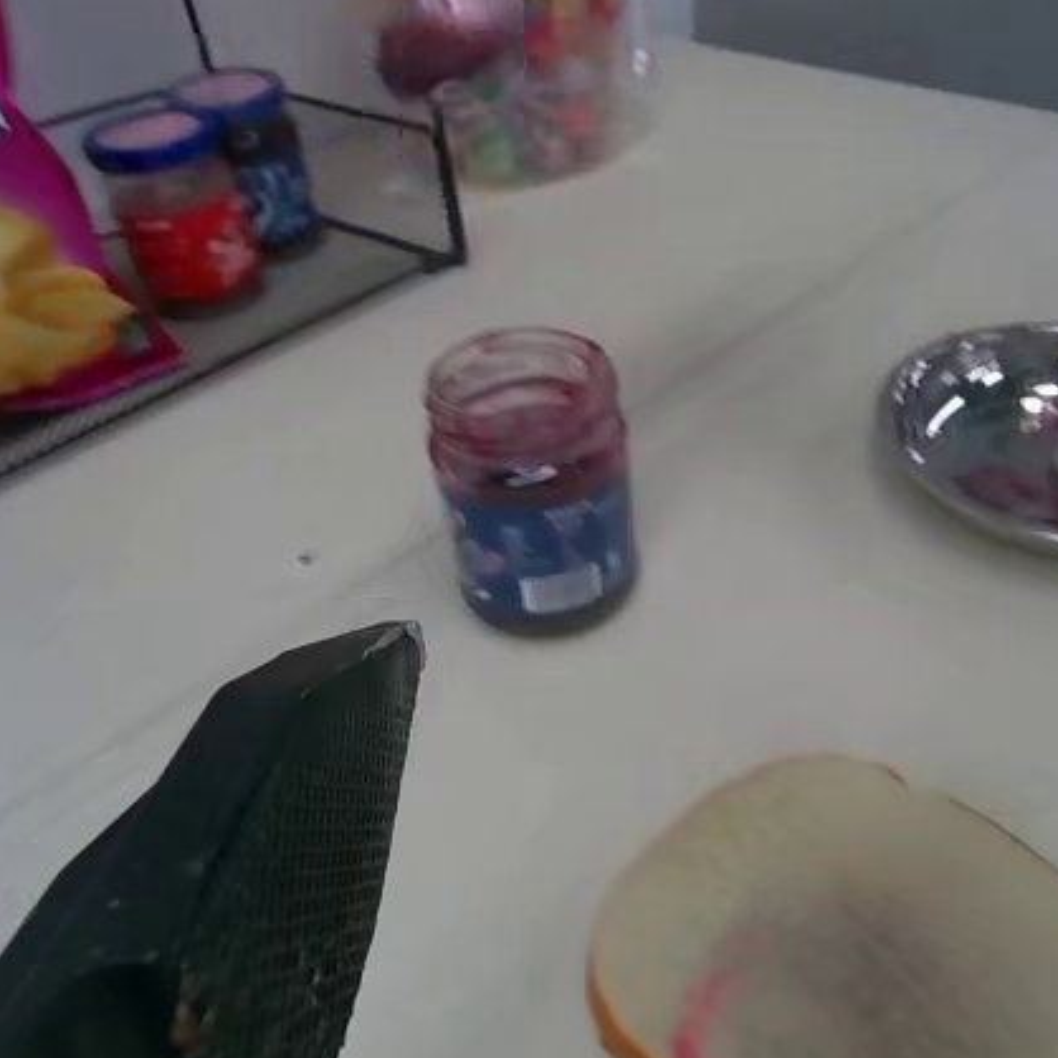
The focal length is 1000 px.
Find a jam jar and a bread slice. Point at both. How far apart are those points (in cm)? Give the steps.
Jam jar: pixel (530, 439), depth ≈ 27.0 cm
Bread slice: pixel (846, 975), depth ≈ 21.8 cm
Gap across the image ≈ 14.6 cm
Depth gap = 27.0 - 21.8 = 5.2 cm
Total distance = √(gap across the image² + depth gap²) = √(14.6² + 5.2²) = 15.5 cm
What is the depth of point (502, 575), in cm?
28.9
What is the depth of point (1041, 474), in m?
0.35
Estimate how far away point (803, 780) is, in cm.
25.4
